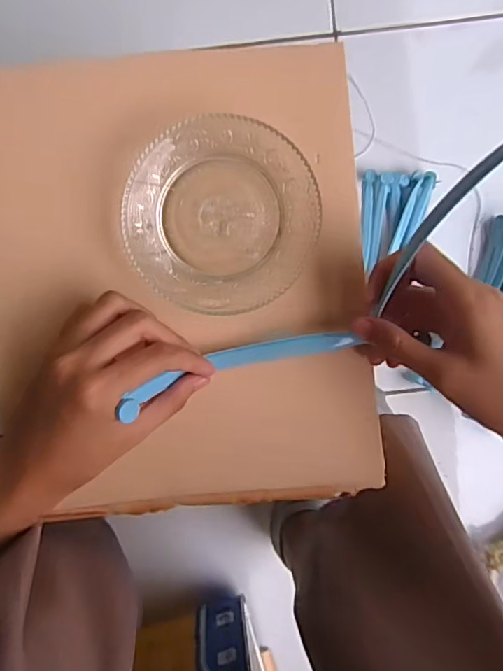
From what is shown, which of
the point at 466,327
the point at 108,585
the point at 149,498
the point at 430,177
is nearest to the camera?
the point at 466,327

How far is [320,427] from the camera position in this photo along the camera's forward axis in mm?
349

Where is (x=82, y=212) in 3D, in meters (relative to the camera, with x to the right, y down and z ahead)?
(-0.107, -0.078, 0.307)

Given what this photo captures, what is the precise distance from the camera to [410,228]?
0.560 m

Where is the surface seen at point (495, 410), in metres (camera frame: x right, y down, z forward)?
(0.116, 0.034, 0.266)

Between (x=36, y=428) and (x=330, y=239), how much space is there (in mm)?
205

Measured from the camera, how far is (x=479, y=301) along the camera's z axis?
26.3 centimetres

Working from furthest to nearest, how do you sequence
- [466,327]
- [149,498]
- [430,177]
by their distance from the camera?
[430,177] > [149,498] > [466,327]

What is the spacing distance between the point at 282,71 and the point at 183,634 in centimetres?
53.3

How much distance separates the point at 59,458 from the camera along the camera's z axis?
269mm

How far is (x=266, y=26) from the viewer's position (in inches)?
25.47

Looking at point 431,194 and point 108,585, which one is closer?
point 108,585

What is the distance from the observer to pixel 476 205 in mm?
577

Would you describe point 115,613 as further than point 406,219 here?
No

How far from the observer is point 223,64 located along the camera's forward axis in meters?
0.291

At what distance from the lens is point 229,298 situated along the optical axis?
310mm

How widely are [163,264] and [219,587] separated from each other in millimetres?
440

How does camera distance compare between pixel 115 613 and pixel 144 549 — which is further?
pixel 144 549

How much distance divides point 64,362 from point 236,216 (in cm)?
13.1

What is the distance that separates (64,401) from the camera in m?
0.263

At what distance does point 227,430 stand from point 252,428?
17 mm

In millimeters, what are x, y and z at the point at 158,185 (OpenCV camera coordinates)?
(-57, -92, 298)
